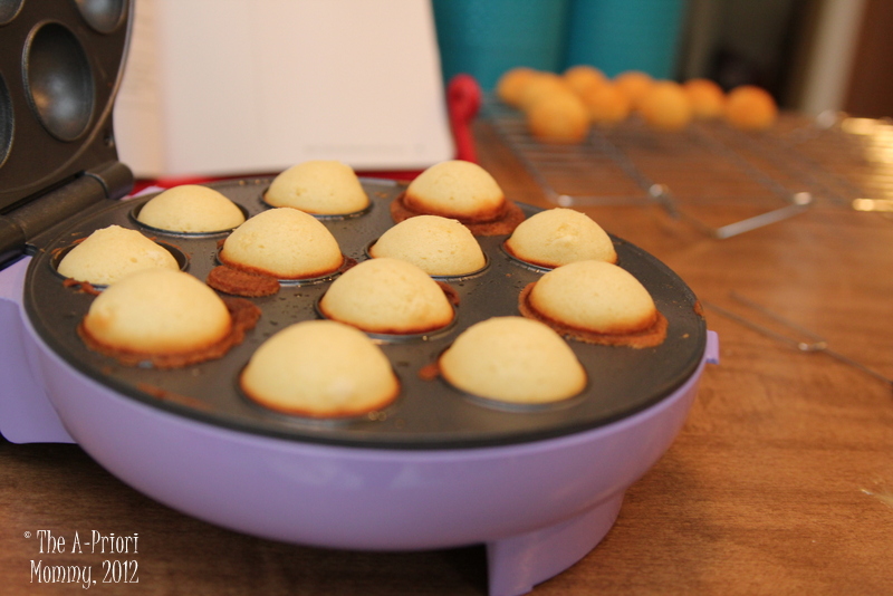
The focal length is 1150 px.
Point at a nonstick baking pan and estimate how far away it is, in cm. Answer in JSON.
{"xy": [410, 357], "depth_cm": 34.2}
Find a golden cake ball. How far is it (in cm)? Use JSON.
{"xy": [319, 372], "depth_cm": 30.8}
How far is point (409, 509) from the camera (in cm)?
29.9
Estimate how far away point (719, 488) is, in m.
0.408
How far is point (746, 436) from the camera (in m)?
0.447
